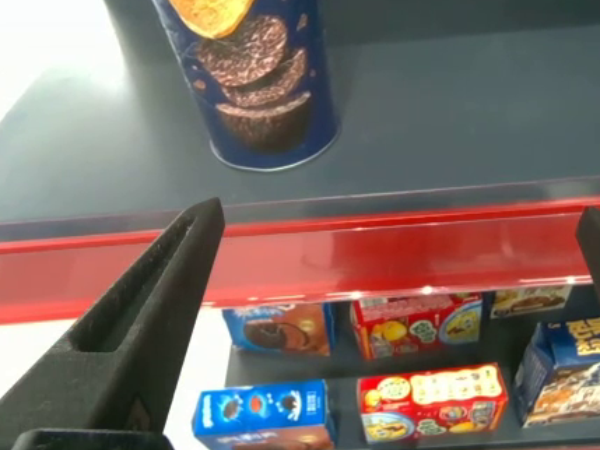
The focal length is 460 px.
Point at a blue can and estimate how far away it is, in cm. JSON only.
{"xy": [244, 30], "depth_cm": 16.7}
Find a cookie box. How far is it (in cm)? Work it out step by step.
Location: (421, 404)
Edge pixels: (361, 411), (507, 395)
Size in the image = sqrt((507 - 361)^2 + (411 - 395)^2) = 147 px
Actual size ≈ 14.7 cm
Distance from the camera = focal length * actual size / size in the image = 460 * 14.7 / 147 = 46.0 cm
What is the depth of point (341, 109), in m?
0.244
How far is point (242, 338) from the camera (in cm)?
58.5
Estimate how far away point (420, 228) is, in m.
0.197
